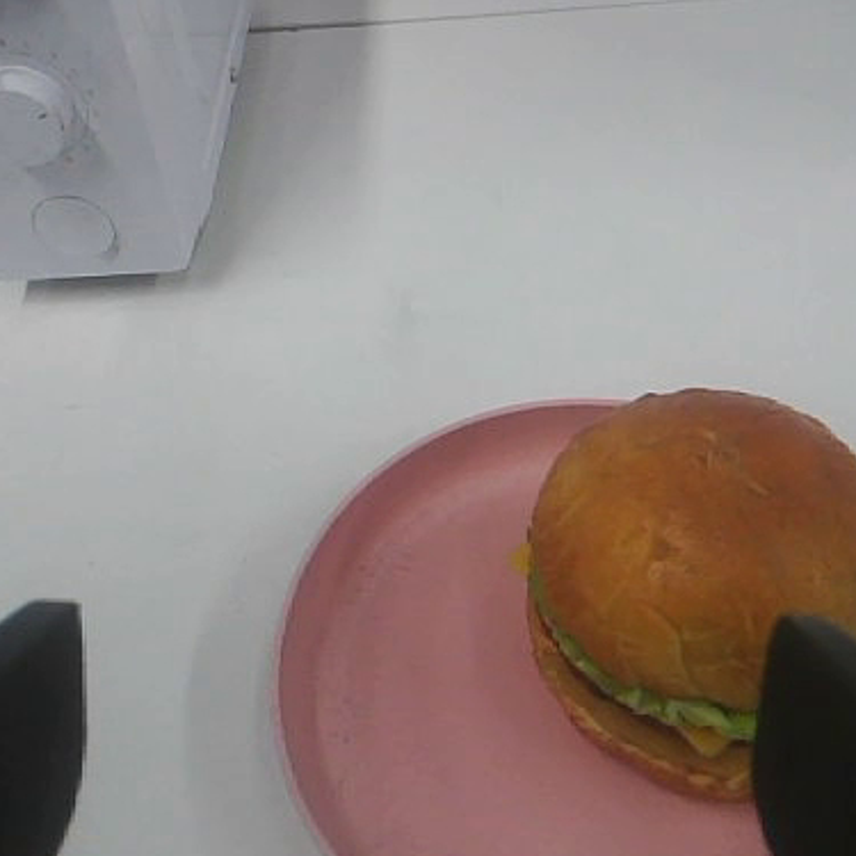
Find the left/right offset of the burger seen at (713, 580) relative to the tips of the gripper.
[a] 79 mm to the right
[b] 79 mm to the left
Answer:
[a] 79 mm to the right
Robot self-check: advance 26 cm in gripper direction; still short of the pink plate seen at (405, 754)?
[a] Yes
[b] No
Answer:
[b] No
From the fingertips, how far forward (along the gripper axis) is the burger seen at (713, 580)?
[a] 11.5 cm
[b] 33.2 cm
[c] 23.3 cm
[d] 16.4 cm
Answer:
[d] 16.4 cm
